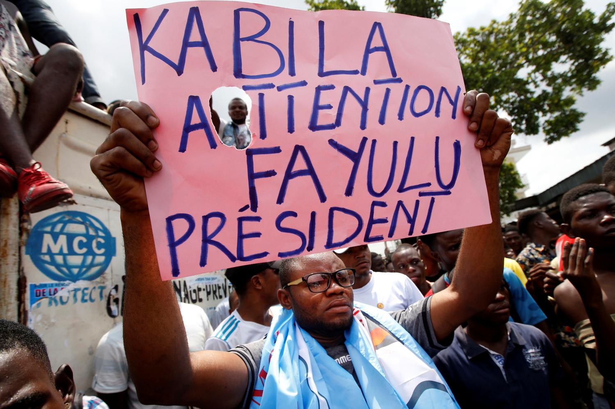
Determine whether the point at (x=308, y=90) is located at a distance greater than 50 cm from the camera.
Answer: yes
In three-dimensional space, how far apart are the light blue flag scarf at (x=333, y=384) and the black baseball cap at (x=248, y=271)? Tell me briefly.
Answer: Close to 83.7 cm.
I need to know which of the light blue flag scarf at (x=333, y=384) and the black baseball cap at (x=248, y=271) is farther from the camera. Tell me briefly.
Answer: Farther: the black baseball cap
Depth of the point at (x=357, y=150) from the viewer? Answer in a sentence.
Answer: It's about 81.6 cm away.
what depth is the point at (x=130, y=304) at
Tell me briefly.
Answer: About 79.2 cm from the camera.
